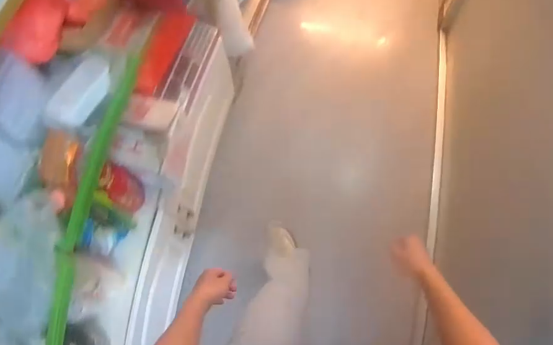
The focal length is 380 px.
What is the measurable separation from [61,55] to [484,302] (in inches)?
60.28

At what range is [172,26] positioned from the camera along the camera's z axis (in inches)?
38.06

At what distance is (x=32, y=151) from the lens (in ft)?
1.945

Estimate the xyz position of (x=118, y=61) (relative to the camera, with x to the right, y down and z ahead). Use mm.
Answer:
(-299, -191, 640)

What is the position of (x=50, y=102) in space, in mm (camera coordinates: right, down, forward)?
(-421, -110, 598)

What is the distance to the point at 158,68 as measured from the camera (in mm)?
967

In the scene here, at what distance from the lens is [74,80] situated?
618 millimetres

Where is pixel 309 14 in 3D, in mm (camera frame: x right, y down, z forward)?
(144, -778, 1769)

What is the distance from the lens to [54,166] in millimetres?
600

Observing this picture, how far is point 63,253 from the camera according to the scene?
521 mm

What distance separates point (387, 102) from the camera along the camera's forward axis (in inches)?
60.31

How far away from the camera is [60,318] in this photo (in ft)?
1.651

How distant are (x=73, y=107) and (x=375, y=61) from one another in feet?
4.446

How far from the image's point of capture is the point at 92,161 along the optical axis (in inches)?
23.02
